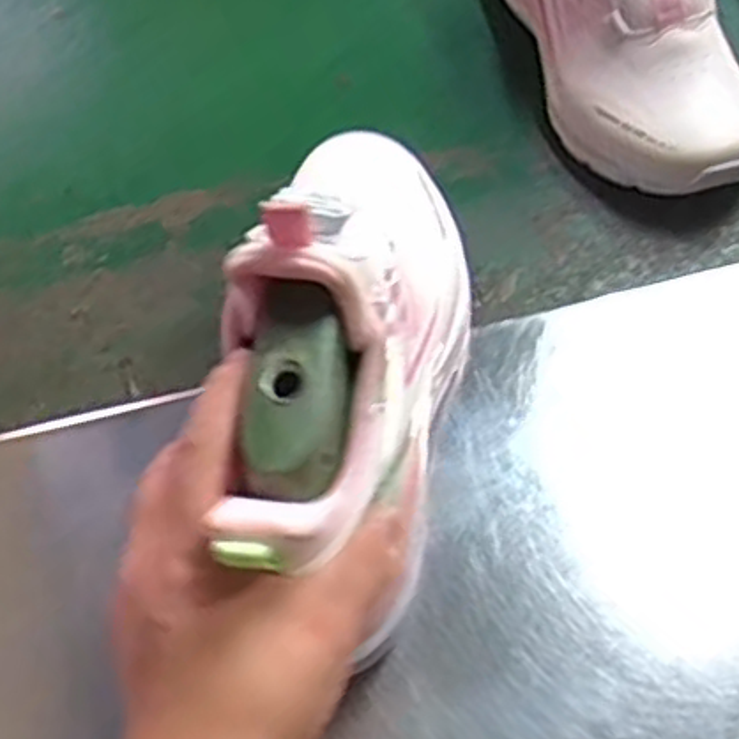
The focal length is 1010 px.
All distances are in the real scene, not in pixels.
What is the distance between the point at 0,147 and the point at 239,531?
16.83 inches

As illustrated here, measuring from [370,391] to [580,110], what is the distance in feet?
0.92

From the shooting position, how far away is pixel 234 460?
0.34 meters

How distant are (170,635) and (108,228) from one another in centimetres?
32.6

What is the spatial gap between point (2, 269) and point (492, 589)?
13.18 inches

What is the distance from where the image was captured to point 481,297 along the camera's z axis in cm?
54.8

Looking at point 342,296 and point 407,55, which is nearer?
point 342,296

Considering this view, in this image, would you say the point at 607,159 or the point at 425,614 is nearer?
the point at 425,614

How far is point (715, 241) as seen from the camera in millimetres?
563

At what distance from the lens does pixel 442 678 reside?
41.2 centimetres

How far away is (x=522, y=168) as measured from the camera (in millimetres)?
608

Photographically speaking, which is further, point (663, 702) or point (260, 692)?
point (663, 702)

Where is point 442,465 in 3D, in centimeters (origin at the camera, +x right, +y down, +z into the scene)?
(3.3, 4.4, 46.4)

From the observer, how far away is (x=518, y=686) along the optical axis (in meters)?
0.41

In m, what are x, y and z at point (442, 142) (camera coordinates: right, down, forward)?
(0.046, -0.144, 0.637)

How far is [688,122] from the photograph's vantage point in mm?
540

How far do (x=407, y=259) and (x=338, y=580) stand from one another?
0.532 ft

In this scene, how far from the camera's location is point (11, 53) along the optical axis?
68.0 cm

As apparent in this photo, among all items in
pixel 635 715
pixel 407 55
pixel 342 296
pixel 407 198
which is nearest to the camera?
pixel 342 296

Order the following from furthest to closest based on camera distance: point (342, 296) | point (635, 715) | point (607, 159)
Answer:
1. point (607, 159)
2. point (635, 715)
3. point (342, 296)

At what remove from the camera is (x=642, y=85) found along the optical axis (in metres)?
0.56

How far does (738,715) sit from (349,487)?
0.594ft

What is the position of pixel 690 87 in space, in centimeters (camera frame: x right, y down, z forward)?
(17.4, -15.3, 54.7)
